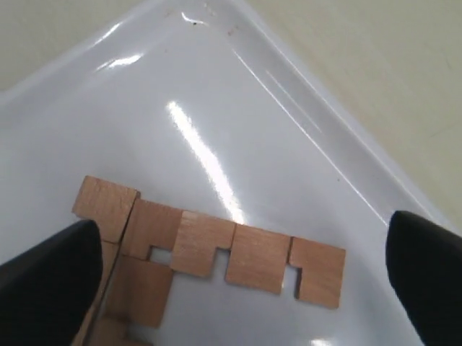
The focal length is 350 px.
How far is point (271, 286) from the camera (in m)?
0.158
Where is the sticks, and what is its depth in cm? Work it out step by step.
Position in the image: (242, 255)
Edge pixels: (251, 287), (264, 231)
Size in pixels = sqrt((264 - 251)^2 + (287 - 231)^2) = 57 px
True size: about 2.5 cm
Depth = focal length * true size / size in pixels = 350 * 2.5 / 57 = 15.4 cm
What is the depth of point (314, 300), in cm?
15.6
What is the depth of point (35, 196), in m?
0.168
